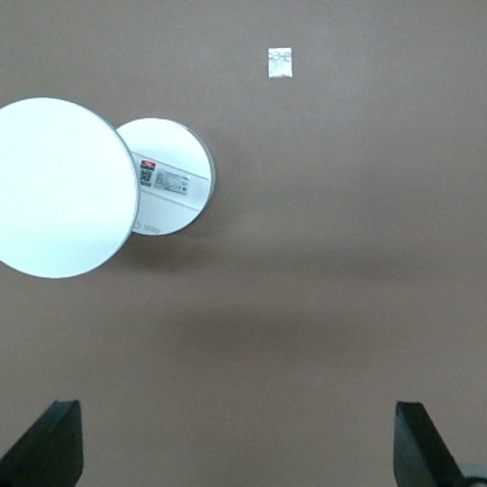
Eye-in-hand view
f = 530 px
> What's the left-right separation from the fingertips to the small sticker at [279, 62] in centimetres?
right by 1.6
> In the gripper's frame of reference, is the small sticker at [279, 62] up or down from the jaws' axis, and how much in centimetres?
up by 18.2
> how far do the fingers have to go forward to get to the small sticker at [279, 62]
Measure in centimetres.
39.8
